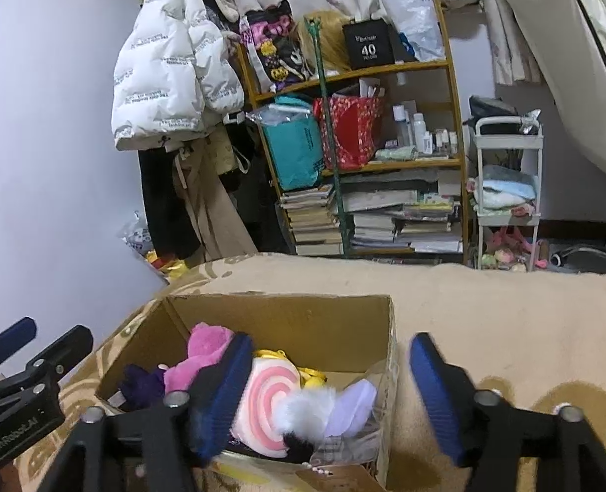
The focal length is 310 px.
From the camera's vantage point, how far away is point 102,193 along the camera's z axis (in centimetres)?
107.5

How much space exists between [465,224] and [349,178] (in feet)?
1.453

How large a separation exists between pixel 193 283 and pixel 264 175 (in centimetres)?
74.1

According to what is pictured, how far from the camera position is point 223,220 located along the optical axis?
1.190 metres

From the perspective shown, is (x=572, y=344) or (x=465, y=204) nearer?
(x=572, y=344)

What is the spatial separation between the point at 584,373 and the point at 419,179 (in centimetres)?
91.9

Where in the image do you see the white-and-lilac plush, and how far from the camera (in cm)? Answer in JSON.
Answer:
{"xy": [327, 405], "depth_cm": 17.7}

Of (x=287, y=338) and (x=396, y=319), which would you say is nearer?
(x=287, y=338)

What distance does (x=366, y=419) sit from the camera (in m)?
0.152

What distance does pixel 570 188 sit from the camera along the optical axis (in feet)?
2.967

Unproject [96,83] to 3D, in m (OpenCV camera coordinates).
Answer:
(-0.910, -0.704, 0.974)

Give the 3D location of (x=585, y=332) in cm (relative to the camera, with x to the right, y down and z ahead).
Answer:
(32.3, 9.8, 23.0)

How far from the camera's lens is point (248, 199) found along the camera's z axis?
1.249m

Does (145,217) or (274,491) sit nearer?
(274,491)

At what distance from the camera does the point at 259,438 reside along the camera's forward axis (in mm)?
189

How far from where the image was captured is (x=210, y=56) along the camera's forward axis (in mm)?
838

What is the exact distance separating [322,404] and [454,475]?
5.45 inches

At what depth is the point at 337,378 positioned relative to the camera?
299 millimetres
